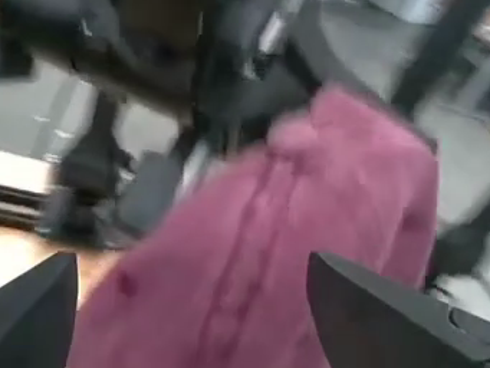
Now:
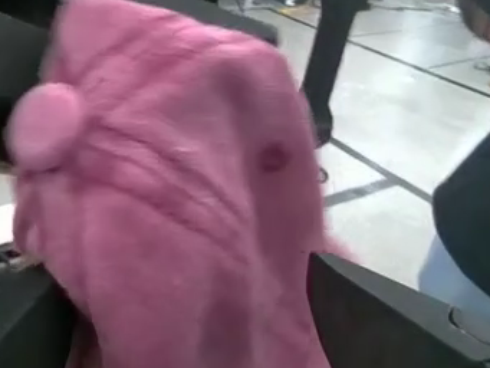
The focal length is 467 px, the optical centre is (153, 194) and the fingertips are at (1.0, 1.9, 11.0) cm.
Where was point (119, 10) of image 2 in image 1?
[349, 104]
